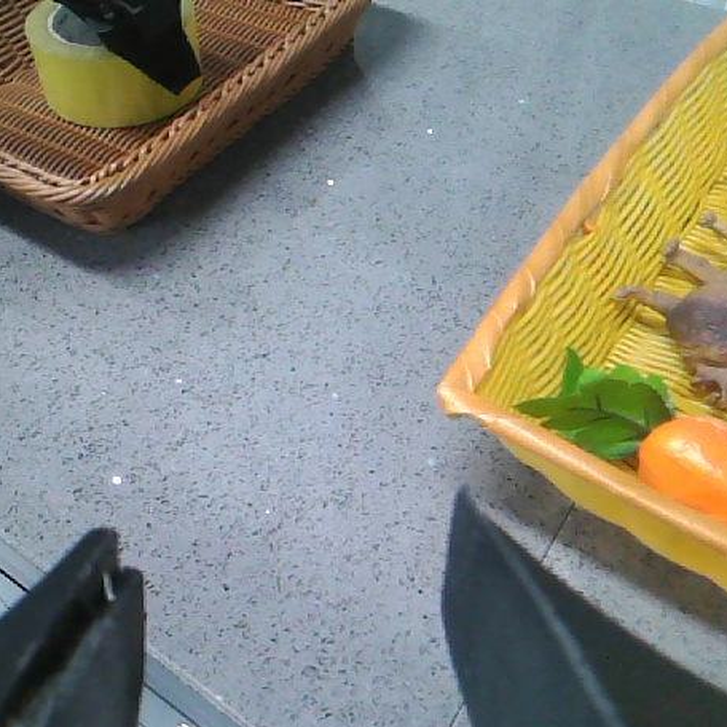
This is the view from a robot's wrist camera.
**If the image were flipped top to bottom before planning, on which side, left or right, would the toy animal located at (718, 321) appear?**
right

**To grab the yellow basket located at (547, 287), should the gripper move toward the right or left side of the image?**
right

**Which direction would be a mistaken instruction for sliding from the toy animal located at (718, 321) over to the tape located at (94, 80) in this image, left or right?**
right

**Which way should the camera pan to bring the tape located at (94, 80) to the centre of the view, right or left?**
left

